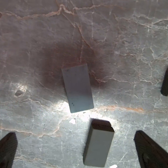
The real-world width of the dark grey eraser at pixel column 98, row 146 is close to 3cm.
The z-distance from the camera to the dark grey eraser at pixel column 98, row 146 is 13cm.
